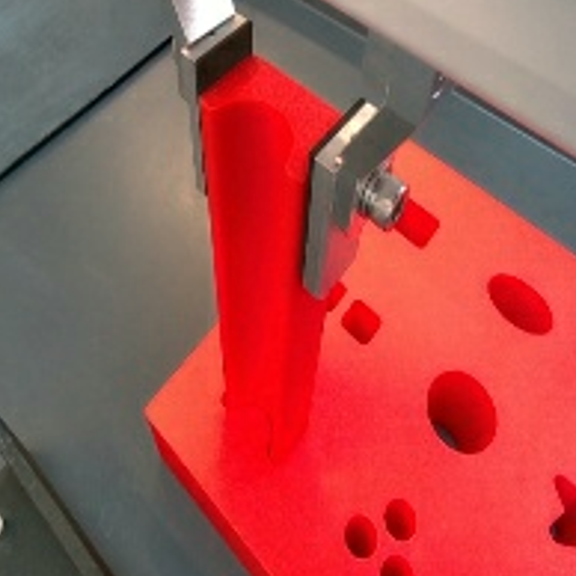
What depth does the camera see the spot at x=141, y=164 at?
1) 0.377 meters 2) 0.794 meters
1
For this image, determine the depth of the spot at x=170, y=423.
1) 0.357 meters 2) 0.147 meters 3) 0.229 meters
3
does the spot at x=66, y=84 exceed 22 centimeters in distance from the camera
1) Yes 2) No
1
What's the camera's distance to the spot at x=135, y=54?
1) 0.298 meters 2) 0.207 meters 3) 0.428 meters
3
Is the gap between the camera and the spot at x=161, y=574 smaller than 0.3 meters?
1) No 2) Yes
2
